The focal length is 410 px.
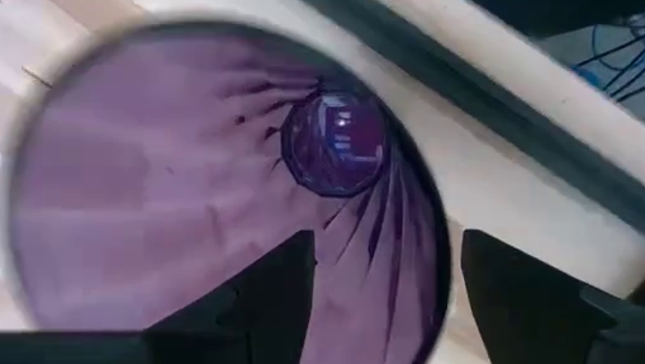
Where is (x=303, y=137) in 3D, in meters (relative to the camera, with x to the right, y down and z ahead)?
(-0.010, -0.025, 0.230)

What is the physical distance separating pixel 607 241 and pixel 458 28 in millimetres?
140

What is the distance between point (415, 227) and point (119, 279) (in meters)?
0.194

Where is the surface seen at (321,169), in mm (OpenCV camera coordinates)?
(0, -7, 232)

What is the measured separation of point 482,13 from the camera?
19.6cm

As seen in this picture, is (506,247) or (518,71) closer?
(506,247)

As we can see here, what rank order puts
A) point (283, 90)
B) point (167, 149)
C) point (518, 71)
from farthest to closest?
point (167, 149), point (283, 90), point (518, 71)

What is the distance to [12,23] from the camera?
25.0 centimetres

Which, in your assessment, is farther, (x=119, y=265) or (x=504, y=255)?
(x=119, y=265)

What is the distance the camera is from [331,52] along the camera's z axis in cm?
21.7

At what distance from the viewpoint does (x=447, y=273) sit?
23.4cm

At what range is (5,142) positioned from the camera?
0.272 m

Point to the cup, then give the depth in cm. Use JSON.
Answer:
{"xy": [194, 184], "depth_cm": 25.1}

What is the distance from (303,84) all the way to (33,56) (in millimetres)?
166

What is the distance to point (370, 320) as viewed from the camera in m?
0.249

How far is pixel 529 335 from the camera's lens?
0.236 ft

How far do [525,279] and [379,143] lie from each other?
15.3 centimetres

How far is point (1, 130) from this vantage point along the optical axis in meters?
0.270
